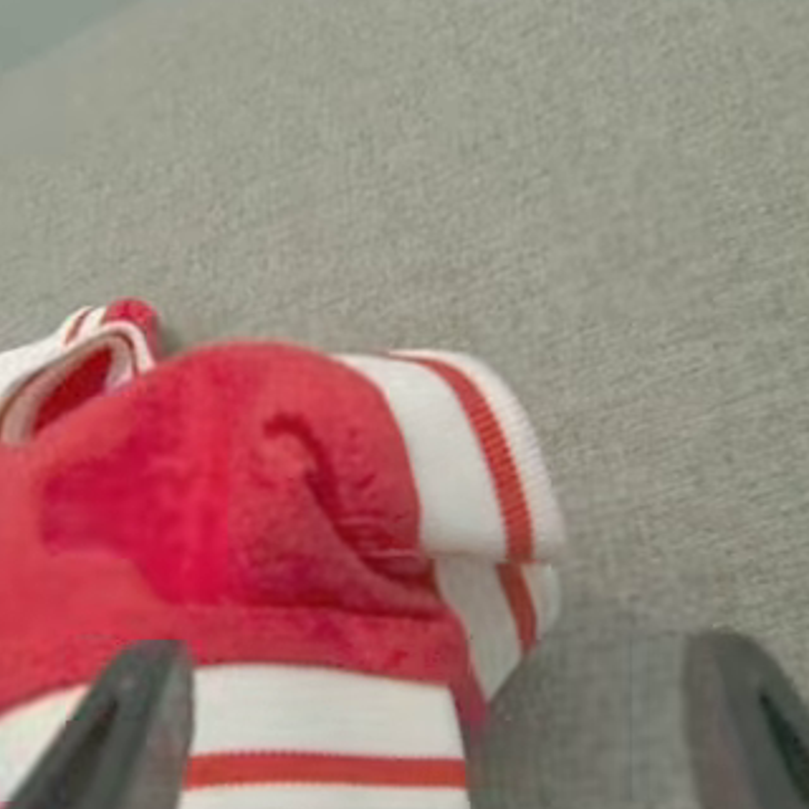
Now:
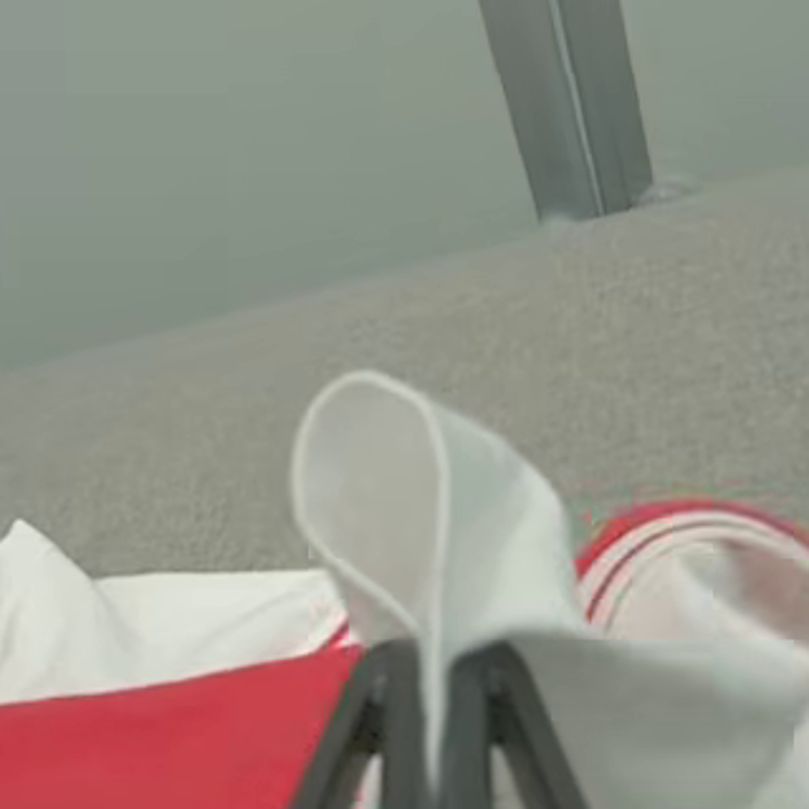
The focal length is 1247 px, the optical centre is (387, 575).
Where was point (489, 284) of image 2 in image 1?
out of view
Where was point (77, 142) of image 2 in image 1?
out of view
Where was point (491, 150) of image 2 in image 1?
out of view
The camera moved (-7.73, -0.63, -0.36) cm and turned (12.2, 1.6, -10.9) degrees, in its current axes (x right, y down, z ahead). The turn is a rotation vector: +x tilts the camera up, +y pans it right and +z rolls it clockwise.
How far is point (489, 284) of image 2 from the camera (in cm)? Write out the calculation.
In image 1: out of view, so can't triangulate
Estimated depth: about 43.9 cm
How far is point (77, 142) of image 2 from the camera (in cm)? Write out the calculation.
In image 1: out of view, so can't triangulate
Estimated depth: about 77.0 cm
